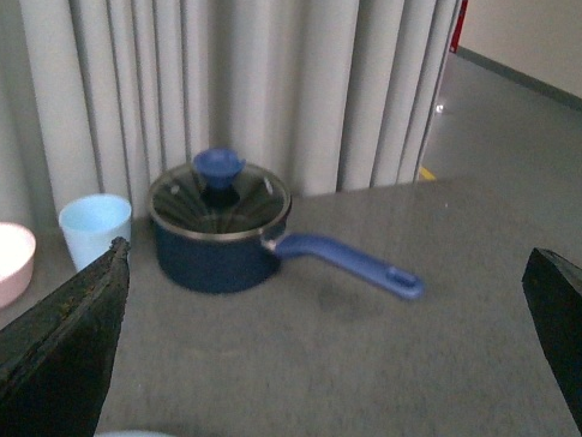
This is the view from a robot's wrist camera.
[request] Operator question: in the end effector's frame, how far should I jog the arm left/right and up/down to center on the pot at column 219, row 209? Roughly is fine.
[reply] 8 cm left, then 25 cm down.
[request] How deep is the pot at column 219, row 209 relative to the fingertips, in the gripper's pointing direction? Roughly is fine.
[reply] 36 cm.
